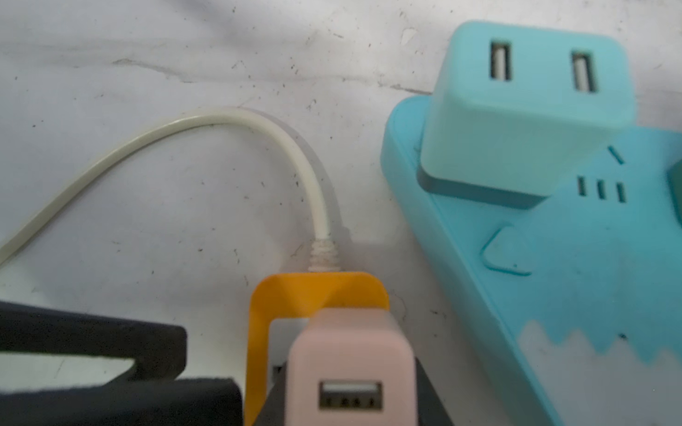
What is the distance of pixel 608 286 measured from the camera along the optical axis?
0.093 meters

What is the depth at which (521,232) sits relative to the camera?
0.329ft

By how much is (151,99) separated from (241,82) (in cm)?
4.9

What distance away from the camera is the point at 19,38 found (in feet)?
0.596

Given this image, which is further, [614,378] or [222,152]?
[222,152]

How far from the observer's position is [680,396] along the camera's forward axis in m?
0.084

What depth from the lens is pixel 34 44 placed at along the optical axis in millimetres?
180

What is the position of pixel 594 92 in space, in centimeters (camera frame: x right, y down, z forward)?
(5.5, -2.4, 6.5)

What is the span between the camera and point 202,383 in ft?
0.246

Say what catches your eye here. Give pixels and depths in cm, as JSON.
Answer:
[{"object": "pink plug", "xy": [350, 378], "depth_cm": 6.4}, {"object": "socket", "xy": [260, 311], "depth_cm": 11.1}]

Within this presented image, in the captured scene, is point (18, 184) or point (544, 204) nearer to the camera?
point (544, 204)

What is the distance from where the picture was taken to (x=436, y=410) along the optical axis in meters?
0.068

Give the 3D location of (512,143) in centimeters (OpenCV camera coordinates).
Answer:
(4.1, -1.6, 7.3)

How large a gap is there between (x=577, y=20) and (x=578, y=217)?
0.115 metres

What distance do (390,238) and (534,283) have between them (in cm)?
6.1

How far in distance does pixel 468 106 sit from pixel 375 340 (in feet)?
0.167

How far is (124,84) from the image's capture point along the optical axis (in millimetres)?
170

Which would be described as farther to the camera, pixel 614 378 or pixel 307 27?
pixel 307 27
